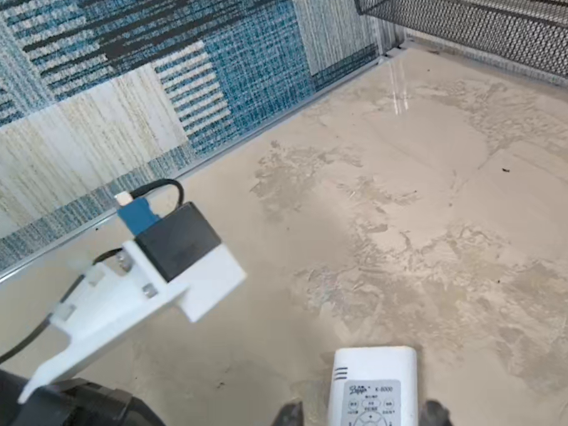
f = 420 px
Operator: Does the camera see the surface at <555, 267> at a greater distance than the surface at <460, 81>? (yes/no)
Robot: no
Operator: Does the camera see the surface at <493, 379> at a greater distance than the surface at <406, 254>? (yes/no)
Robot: no
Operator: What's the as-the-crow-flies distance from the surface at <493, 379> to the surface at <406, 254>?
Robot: 11.6 centimetres
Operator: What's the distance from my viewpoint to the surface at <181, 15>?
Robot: 54.2 centimetres
